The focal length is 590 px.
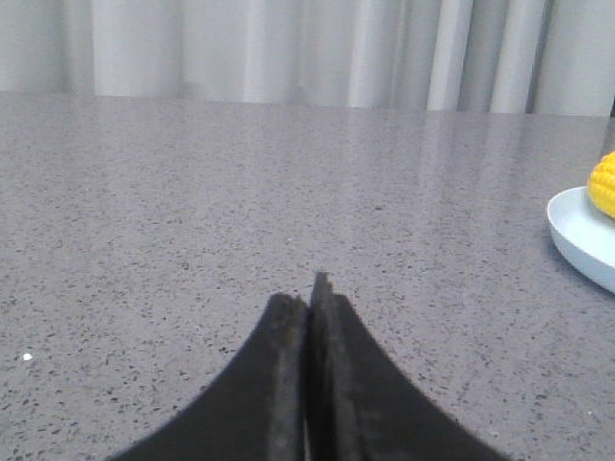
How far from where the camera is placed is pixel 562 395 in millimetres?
250

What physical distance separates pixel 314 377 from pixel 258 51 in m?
0.646

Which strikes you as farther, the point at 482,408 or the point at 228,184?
the point at 228,184

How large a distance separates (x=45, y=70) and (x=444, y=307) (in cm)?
60.6

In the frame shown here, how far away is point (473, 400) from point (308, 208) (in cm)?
20.5

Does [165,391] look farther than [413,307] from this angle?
No

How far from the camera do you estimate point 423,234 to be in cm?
39.1

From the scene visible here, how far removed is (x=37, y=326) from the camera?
274mm

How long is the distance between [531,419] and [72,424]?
173 millimetres

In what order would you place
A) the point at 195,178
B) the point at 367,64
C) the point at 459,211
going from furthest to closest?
1. the point at 367,64
2. the point at 195,178
3. the point at 459,211

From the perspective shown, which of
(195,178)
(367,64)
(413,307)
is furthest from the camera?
(367,64)

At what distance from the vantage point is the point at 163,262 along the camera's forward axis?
0.335 metres

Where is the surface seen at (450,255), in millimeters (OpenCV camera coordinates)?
(88, 15, 363)

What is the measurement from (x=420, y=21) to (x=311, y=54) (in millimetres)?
141

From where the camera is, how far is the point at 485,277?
1.114ft

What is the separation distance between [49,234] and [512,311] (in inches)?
10.61

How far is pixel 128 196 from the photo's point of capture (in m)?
0.421

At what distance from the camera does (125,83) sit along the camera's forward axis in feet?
2.317

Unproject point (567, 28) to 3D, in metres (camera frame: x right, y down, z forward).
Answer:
(0.331, -0.258, 0.744)

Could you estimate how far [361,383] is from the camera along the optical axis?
84 mm

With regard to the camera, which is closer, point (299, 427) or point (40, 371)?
point (299, 427)

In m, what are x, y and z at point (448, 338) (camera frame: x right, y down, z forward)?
(0.067, 0.051, 0.283)

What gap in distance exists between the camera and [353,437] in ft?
0.240
